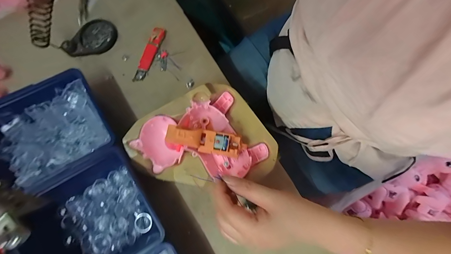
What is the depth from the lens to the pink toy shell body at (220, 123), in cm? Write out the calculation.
Edge pixels: (192, 102), (244, 176)
Actual size across the line of sight ≈ 12.9 cm
Apparent size = √((244 − 192)² + (176 − 102)²) = 90 px
Focal length ≈ 210 px
Distance from the camera = focal length × actual size ÷ apparent size = 210 × 12.9 ÷ 90 = 30.1 cm
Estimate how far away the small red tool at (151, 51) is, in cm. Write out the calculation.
Edge pixels: (161, 27), (136, 81)
Actual size across the line of sight ≈ 10.6 cm
Apparent size = √((161 − 136)² + (81 − 27)²) = 60 px
Distance from the camera = focal length × actual size ÷ apparent size = 210 × 10.6 ÷ 60 = 37.1 cm
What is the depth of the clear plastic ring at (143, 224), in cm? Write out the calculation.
Edge pixels: (143, 212), (143, 234)
Actual size across the line of sight ≈ 3.2 cm
Apparent size = 234 − 212 = 22 px
Distance from the camera = focal length × actual size ÷ apparent size = 210 × 3.2 ÷ 22 = 30.5 cm
